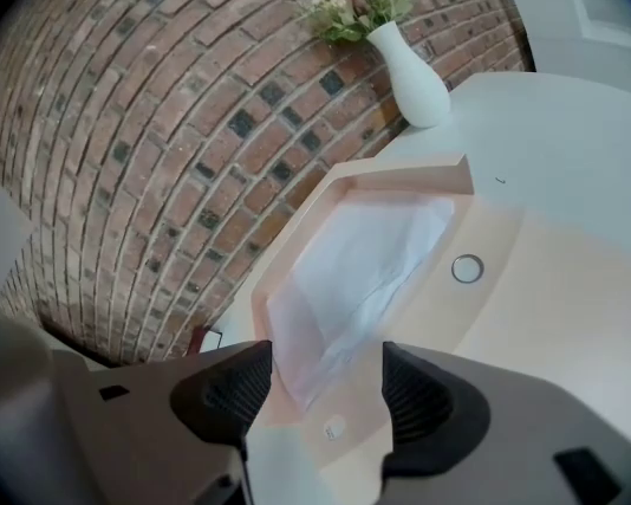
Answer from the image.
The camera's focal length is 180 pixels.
Prompt: Which is the far one, point x=314, y=337 or point x=360, y=121?
Response: Point x=360, y=121.

Prompt: Estimate how far from the lens point x=207, y=252 is. (in cm) Roughly is fine.
Response: About 40 cm.

Prompt: Let me check the distance from point x=213, y=150 to point x=207, y=252. (in cm) Roughly is fine.
Response: About 23 cm.

Prompt: Estimate the distance from the camera to point x=372, y=322. (in cm) Roughly is fine.
Response: About 18 cm.

Prompt: Estimate the real-world distance between point x=464, y=285 and point x=187, y=151. (in cm) Roughly is fine.
Response: About 47 cm.

Prompt: What depth does the camera see point x=213, y=150 at in cm? Roughly is fine.
Response: About 30 cm.

